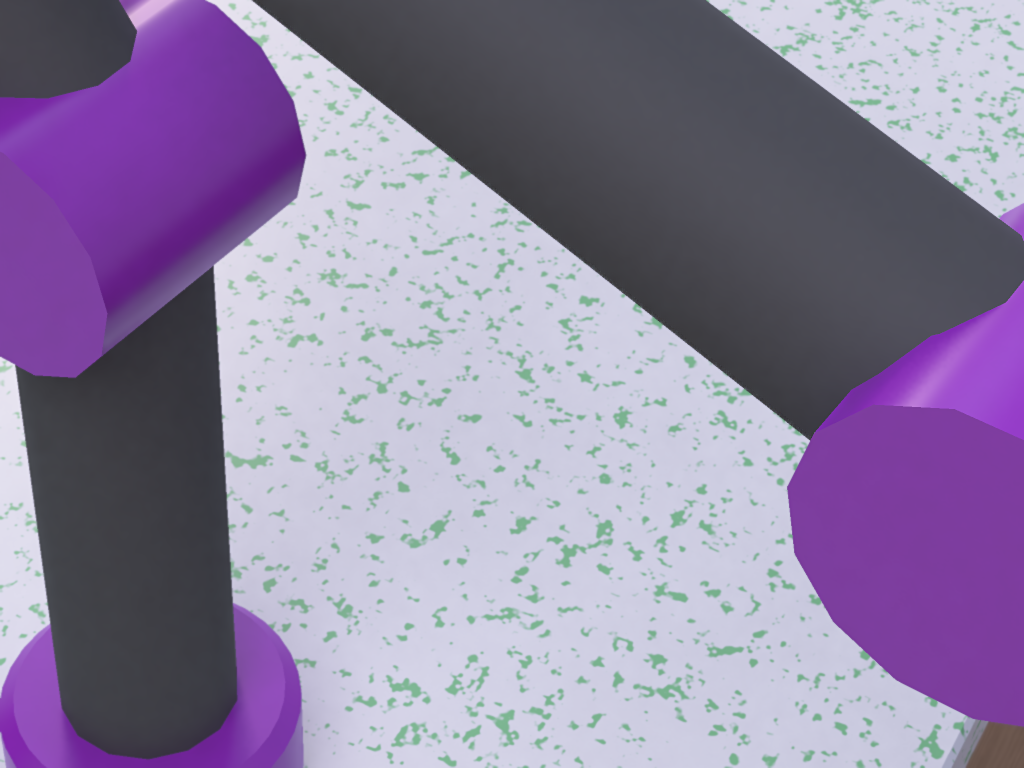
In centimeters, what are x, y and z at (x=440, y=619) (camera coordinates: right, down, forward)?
(-2.0, 6.5, 66.5)

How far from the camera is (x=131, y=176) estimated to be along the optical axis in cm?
45.9

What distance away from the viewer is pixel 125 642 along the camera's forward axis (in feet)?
1.813

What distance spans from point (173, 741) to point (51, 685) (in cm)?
3.9

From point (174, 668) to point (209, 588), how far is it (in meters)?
0.023

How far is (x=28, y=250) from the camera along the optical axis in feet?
1.512

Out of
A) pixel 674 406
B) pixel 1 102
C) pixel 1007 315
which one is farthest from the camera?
pixel 674 406

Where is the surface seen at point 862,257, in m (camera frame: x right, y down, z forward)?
(0.050, -0.018, 0.346)

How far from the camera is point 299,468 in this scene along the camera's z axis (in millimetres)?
705

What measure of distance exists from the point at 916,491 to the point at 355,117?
0.519m

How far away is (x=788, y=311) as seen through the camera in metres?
0.349

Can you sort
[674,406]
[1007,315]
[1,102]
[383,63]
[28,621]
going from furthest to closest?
[674,406]
[28,621]
[1,102]
[383,63]
[1007,315]

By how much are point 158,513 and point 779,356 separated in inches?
8.34

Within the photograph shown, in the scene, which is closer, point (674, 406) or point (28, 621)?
point (28, 621)

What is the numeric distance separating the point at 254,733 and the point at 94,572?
74 mm

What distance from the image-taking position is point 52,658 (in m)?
0.603

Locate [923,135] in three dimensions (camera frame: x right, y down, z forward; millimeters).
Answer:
(143, -87, 837)

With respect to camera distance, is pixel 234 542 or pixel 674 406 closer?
pixel 234 542

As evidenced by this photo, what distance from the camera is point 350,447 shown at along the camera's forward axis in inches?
28.06

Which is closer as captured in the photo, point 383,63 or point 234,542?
point 383,63

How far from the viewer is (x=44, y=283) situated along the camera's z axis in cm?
46.4

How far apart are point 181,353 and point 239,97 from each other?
5.7cm

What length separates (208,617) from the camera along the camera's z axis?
56.0 cm
